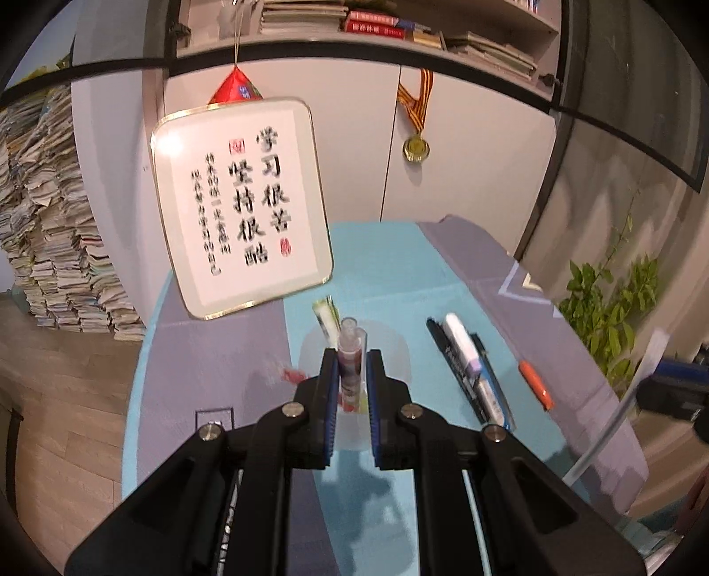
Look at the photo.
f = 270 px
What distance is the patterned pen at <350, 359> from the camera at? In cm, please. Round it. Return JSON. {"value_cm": 11}
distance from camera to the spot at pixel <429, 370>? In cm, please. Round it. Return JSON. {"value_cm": 27}
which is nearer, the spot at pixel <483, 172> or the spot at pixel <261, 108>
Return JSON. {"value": "spot at pixel <261, 108>"}
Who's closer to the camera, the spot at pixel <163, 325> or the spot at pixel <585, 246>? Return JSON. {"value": "spot at pixel <163, 325>"}
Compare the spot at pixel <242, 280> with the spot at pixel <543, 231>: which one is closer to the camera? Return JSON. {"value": "spot at pixel <242, 280>"}
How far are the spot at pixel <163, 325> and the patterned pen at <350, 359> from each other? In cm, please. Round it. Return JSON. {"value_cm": 28}
